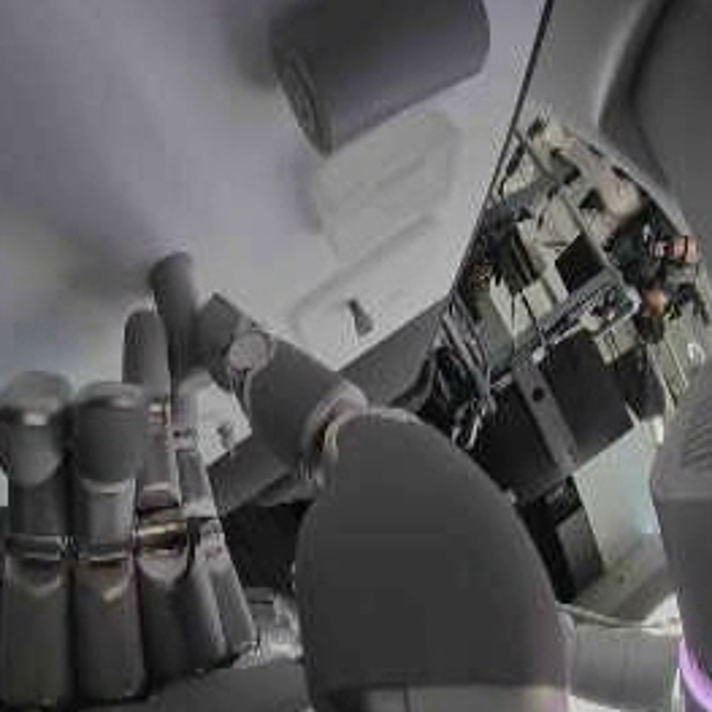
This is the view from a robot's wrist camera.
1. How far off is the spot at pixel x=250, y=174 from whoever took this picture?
About 13.0 cm.
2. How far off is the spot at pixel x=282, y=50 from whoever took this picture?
About 9.3 cm.
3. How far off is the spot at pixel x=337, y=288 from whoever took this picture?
About 23.5 cm.
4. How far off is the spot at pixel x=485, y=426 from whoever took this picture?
About 126.9 cm.
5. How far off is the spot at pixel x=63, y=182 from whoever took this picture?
About 7.6 cm.
